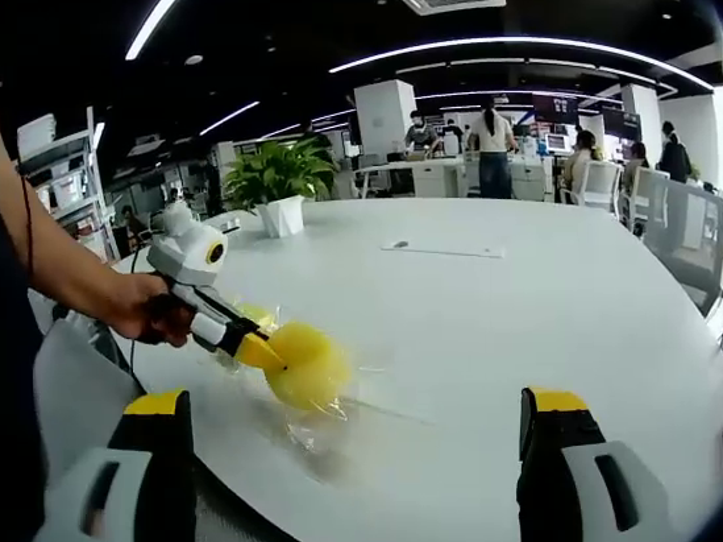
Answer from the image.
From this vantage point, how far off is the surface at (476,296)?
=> roughly 425 millimeters
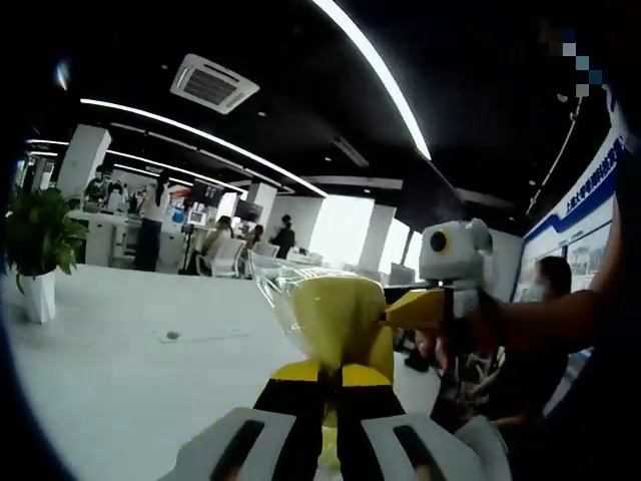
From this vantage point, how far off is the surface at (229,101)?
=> roughly 1821 millimeters
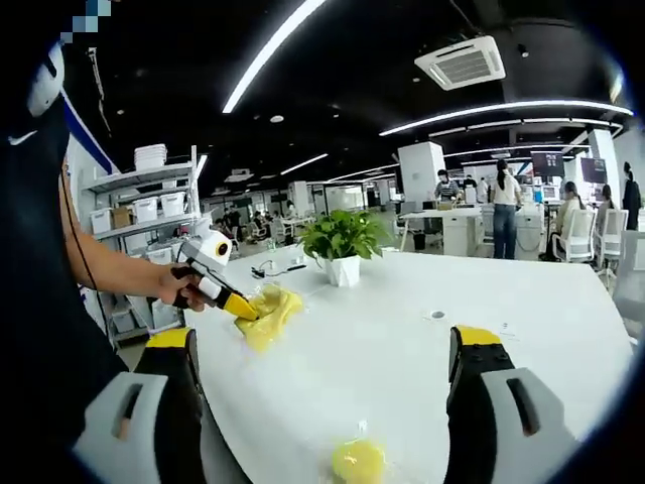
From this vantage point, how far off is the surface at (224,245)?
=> roughly 335 millimeters
